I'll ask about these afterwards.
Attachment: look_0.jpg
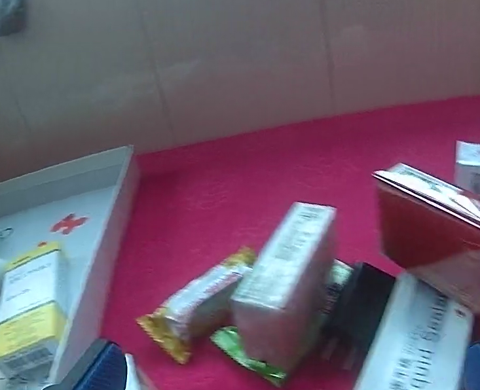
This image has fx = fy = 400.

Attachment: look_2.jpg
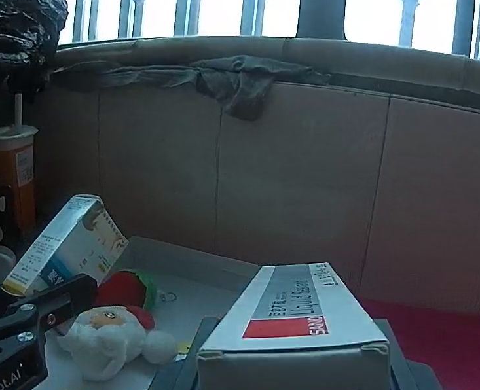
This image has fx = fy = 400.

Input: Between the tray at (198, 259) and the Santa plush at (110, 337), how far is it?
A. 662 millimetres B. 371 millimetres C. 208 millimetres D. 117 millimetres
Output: C. 208 millimetres
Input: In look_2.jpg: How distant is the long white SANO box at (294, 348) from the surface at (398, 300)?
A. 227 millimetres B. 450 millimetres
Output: B. 450 millimetres
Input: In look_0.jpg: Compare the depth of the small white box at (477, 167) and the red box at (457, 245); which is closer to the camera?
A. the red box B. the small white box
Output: A. the red box
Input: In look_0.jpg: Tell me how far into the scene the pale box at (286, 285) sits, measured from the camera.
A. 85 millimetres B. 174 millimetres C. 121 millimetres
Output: B. 174 millimetres
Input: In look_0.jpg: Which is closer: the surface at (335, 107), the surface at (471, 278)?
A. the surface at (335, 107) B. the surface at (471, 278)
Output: B. the surface at (471, 278)
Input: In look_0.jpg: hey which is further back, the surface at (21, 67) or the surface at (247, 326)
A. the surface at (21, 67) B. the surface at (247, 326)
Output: A. the surface at (21, 67)
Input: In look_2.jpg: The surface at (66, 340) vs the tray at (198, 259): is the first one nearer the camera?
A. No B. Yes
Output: B. Yes
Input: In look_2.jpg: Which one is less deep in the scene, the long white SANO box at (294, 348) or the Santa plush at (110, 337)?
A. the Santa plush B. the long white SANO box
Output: B. the long white SANO box
